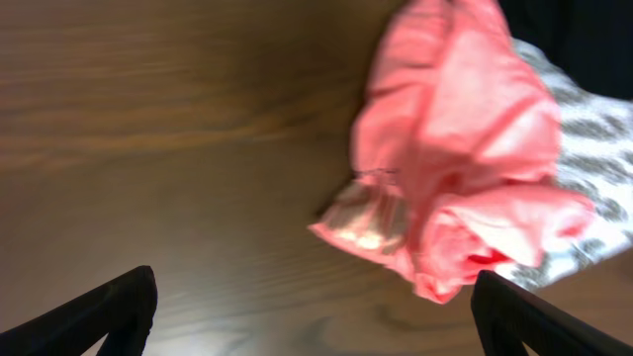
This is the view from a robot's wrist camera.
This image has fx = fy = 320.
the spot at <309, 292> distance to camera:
12.3 inches
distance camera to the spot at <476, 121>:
11.2 inches
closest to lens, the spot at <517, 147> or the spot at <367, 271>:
the spot at <517, 147>
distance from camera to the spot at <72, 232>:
10.9 inches
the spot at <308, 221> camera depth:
12.5 inches
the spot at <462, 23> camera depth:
11.2 inches
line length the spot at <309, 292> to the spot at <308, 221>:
2.7 inches
